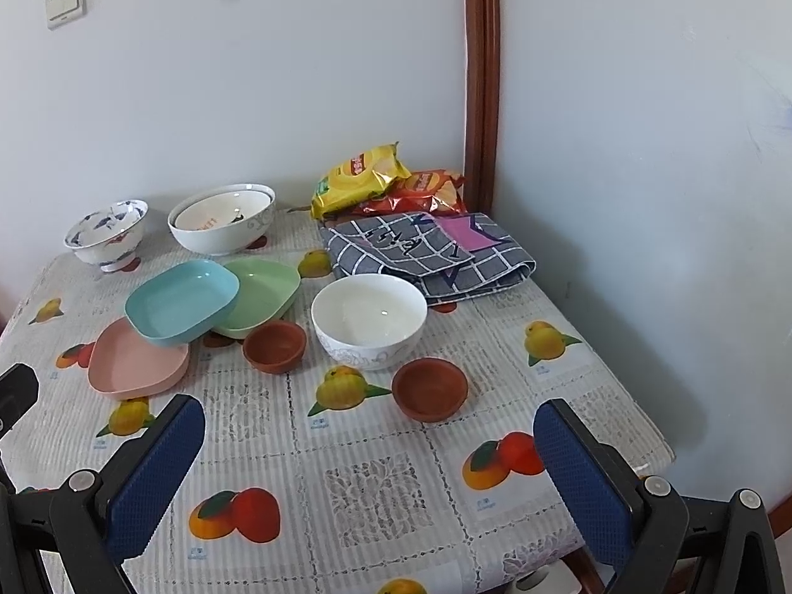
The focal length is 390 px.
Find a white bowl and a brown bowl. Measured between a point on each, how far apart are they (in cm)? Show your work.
White bowl: pixel (366, 318), depth: about 45.1 cm
Brown bowl: pixel (430, 387), depth: about 36.9 cm
Offset across the image: about 8.7 cm
Depth offset = 45.1 - 36.9 = 8.2 cm
Total distance = sqrt(offset across the image^2 + depth offset^2) = sqrt(8.7^2 + 8.2^2) = 12.0 cm
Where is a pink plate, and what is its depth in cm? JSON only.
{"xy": [127, 366], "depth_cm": 41.4}
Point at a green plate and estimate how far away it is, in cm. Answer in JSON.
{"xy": [268, 284], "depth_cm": 54.3}
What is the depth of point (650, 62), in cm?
33.9
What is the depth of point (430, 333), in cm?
45.7
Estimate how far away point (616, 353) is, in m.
0.525
